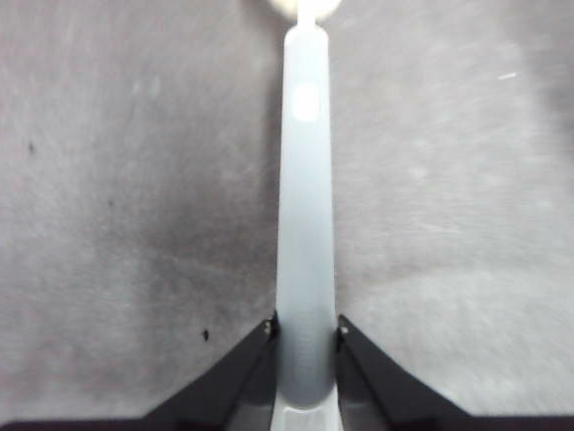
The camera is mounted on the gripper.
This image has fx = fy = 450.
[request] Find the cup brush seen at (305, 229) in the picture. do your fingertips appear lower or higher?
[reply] lower
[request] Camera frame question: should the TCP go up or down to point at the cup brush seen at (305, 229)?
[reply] up
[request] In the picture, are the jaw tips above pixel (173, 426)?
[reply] yes
